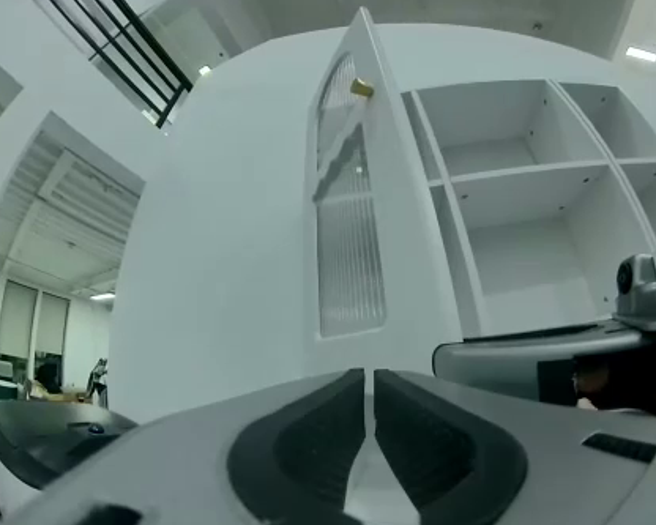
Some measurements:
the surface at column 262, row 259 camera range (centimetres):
79.1
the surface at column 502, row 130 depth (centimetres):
57.3
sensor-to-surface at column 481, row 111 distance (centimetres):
52.7
